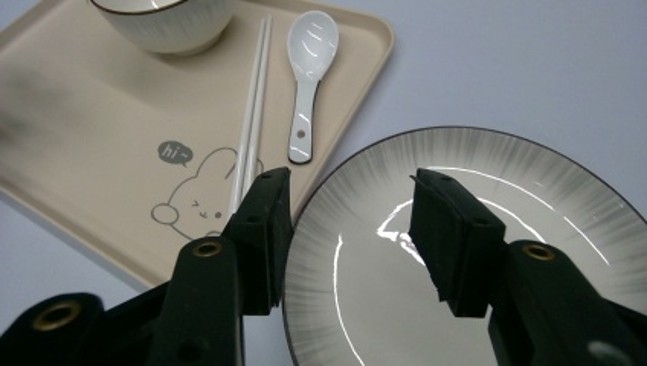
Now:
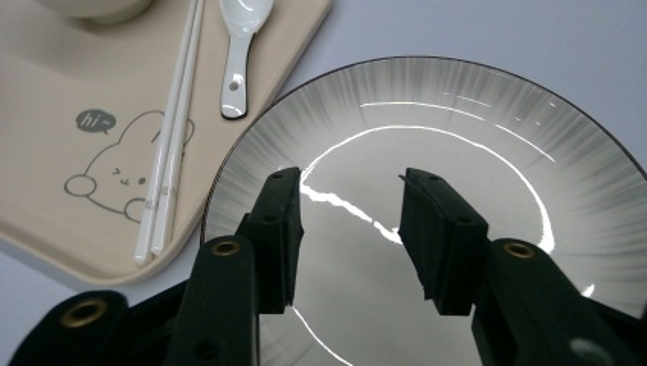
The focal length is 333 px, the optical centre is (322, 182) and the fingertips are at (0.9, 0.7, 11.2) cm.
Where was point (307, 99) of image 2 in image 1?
[371, 160]
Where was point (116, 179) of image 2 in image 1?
[196, 211]
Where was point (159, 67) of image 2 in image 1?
[230, 105]
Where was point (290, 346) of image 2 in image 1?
out of view
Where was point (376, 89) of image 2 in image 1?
[432, 154]
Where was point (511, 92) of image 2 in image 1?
[559, 170]
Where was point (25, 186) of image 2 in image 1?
[118, 210]
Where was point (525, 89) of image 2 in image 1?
[572, 170]
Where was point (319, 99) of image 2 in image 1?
[382, 160]
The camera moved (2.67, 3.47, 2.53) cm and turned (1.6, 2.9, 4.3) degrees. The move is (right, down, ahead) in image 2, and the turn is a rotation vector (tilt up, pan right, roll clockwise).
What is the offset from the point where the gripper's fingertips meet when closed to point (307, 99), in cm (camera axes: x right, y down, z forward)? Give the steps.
In image 1: (371, 160)
Lens distortion: small
Corrected for the turn = (371, 160) rotated by (-1.6, -2.9, -4.3) degrees = (352, 166)
Disparity in y = 166 - 99 = 67 px
Pixels from centre = 166 - 182 = -16 px
Depth = (focal length * move down - pixels from centre * move ahead) / disparity = (333 * 3.47 - (-16) * 2.53) / 67 = (1155.51 - (-40.48)) / 67 = 1195.99 / 67 = 17.9 cm
Right of the camera = (x - centre x) * depth / focal length = (307 - 322) * 17.9 / 333 = -0.8 cm
Down from the camera = (y - centre y) * depth / focal length = (99 - 182) * 17.9 / 333 = -4.5 cm
Offset = (right, down, depth) - fingertips = (-0.8, -4.5, 17.9) - (0.9, 0.7, 11.2) = (-1.7, -5.2, 6.7) cm
Would closing now pinch that exact spot? no
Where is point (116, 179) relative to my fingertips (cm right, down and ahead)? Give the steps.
In image 1: (196, 211)
Lens distortion: small
Corrected for the turn = (196, 211) rotated by (-1.6, -2.9, -4.3) degrees = (179, 231)
Disparity in x = 179 - 116 = 63 px
Pixels from centre = 179 - 322 = -143 px
Depth = (focal length * move right - pixels from centre * move ahead) / disparity = (333 * 2.67 - (-143) * 2.53) / 63 = (889.11 - (-361.79)) / 63 = 1250.9 / 63 = 19.9 cm
Right of the camera ~ -12.5 cm
Down from the camera ~ -0.2 cm
Offset = (right, down, depth) - fingertips = (-12.5, -0.2, 19.9) - (0.9, 0.7, 11.2) = (-13.4, -0.9, 8.7) cm
Would closing now pinch that exact spot? no
